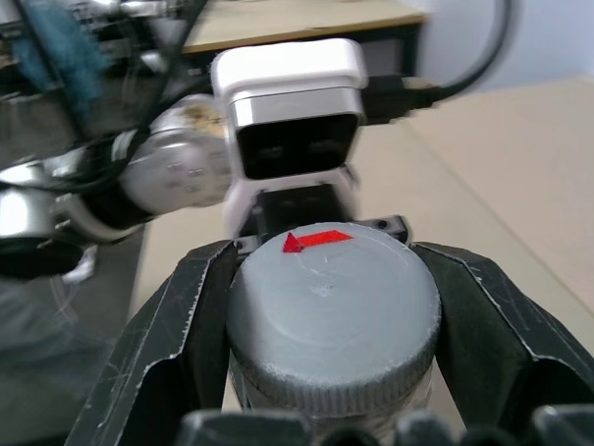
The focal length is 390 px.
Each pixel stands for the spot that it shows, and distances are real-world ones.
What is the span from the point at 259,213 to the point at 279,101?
0.160 ft

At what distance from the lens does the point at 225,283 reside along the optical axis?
8.8 cm

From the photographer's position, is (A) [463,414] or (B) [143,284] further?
(B) [143,284]

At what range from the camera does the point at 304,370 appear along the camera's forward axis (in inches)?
2.83

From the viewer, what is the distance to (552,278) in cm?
33.4

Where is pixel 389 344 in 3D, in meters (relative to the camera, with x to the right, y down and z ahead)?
(0.018, 0.023, 0.075)

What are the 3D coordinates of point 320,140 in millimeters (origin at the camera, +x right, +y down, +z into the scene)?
(8, -29, 135)

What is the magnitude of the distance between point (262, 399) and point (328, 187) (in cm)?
10.1

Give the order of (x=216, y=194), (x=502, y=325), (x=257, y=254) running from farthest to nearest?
(x=216, y=194) → (x=257, y=254) → (x=502, y=325)

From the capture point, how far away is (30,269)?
274mm

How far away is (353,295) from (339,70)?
2.95 inches

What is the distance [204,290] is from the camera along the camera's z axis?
72mm

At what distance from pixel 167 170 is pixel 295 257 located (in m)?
0.168

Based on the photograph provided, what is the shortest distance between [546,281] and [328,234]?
0.313 m

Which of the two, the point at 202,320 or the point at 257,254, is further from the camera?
the point at 257,254

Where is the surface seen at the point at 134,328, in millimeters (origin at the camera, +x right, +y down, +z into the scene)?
(-27, 18, 64)

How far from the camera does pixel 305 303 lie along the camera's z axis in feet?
0.272

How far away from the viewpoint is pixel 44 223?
0.254 meters

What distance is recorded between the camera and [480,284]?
71 millimetres

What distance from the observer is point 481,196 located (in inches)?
17.18

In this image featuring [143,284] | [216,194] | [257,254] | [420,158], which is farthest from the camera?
[420,158]

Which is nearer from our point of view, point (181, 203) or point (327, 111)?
point (327, 111)
